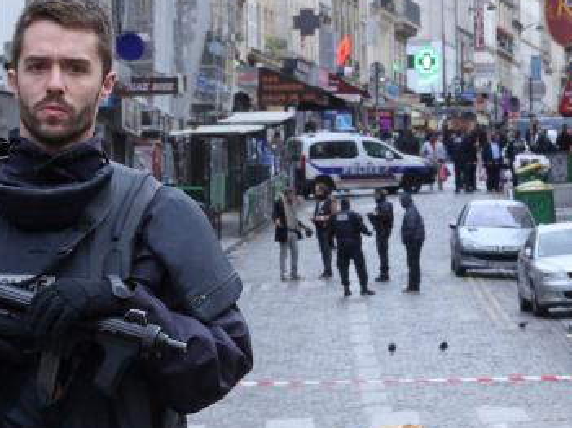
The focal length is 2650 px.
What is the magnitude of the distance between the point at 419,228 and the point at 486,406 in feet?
62.0

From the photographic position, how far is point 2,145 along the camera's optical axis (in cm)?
524

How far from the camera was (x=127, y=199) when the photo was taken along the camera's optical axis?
16.9ft

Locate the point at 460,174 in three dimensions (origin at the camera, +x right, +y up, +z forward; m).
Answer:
(4.75, 1.07, 72.33)

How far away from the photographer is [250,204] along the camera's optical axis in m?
60.1

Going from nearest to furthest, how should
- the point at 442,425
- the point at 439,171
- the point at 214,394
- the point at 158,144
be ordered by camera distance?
the point at 214,394
the point at 442,425
the point at 158,144
the point at 439,171

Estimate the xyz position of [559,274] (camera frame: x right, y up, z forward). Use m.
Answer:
(3.97, -0.87, 38.48)

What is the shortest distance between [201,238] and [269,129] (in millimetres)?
64208

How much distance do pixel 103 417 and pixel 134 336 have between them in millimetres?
197

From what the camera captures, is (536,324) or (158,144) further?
(158,144)

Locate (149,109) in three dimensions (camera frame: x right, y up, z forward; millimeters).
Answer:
(-3110, 2370, 60145)

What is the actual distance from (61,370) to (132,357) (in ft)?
0.50

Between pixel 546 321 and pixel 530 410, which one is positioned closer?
pixel 530 410

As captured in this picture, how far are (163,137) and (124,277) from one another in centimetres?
5765

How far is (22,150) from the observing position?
512cm

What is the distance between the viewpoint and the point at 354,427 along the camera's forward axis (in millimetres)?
23402

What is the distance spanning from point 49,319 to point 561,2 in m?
58.3

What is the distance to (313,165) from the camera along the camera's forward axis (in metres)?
70.7

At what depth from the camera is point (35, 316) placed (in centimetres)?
483

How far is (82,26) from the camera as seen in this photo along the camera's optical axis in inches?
202

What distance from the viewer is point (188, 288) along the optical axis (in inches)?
201

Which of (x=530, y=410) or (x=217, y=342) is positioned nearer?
(x=217, y=342)

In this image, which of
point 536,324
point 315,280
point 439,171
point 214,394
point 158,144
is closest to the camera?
point 214,394
